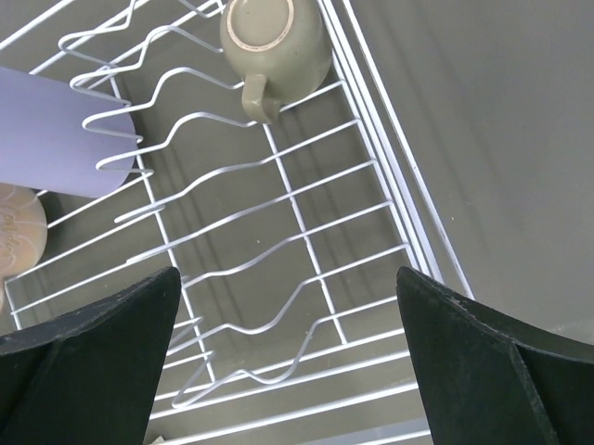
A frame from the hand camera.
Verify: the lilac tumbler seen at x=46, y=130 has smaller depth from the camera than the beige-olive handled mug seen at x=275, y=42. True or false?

false

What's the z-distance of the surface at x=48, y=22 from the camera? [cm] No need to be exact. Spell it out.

thirty-three centimetres

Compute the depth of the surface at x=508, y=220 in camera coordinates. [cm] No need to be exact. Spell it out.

twenty-four centimetres

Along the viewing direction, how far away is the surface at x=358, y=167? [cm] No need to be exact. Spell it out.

twenty-six centimetres

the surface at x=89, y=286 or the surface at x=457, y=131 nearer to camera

the surface at x=457, y=131

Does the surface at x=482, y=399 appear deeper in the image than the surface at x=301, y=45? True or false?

false

